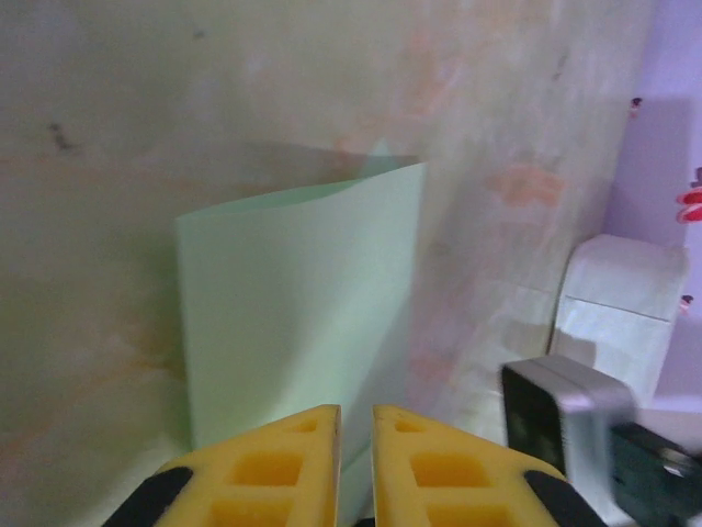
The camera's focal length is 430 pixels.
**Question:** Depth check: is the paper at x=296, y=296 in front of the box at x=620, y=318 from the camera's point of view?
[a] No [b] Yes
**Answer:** b

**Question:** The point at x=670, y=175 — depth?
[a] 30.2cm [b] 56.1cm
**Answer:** b

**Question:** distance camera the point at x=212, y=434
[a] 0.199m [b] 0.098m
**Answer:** b

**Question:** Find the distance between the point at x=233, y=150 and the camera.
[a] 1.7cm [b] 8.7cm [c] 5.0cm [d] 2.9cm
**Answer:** b

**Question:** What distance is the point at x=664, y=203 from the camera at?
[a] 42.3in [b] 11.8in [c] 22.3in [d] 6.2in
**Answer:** c

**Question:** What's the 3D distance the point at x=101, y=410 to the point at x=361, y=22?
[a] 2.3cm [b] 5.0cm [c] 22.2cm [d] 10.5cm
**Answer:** d

